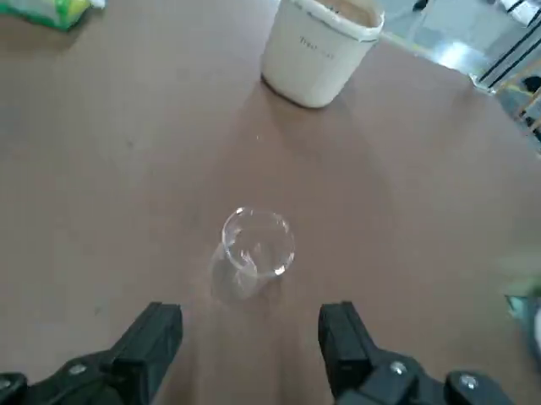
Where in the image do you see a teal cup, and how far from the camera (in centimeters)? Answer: Not visible
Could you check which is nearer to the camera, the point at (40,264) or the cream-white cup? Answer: The point at (40,264)
